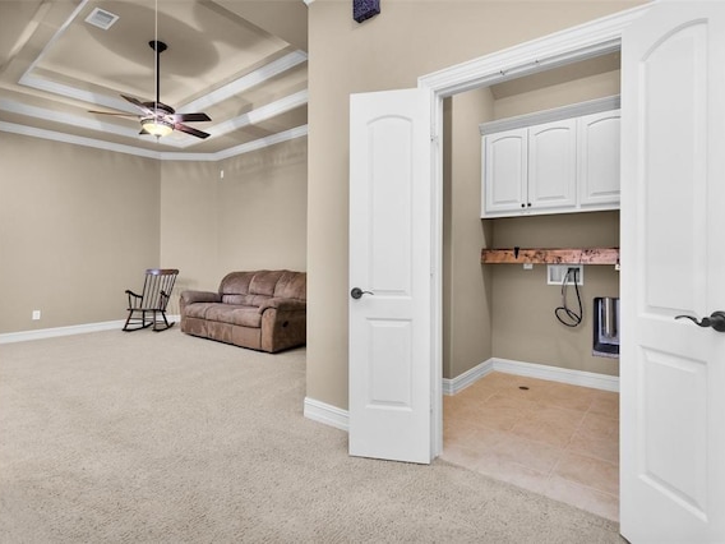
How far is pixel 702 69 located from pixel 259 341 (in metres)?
4.77

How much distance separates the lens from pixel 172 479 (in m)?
2.14

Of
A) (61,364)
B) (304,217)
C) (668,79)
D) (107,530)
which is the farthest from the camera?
(304,217)

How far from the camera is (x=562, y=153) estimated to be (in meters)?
3.46

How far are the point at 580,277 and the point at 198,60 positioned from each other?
478 cm

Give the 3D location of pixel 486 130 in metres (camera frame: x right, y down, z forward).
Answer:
(1.24, -1.40, 3.87)

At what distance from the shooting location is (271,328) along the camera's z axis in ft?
16.3

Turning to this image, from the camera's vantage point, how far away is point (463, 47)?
222 cm

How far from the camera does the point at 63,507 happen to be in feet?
6.28

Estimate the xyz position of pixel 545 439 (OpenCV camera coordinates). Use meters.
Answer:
(1.22, 1.11, 2.57)

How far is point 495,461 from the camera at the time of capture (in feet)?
7.53

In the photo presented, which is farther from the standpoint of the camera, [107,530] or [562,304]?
[562,304]

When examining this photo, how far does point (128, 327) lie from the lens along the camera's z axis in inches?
263

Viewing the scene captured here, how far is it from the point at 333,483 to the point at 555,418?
1.81 m

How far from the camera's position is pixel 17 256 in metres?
5.84

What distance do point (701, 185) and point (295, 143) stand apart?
18.7 ft

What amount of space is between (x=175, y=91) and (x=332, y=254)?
14.2 ft

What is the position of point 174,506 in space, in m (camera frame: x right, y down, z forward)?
(-0.89, 1.11, 1.91)

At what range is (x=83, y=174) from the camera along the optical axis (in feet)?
21.3

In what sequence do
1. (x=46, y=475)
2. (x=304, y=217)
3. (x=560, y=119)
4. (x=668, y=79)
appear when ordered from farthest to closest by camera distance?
(x=304, y=217), (x=560, y=119), (x=46, y=475), (x=668, y=79)

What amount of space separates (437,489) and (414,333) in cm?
81

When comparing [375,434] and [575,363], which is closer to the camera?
[375,434]

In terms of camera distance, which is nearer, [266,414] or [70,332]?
[266,414]
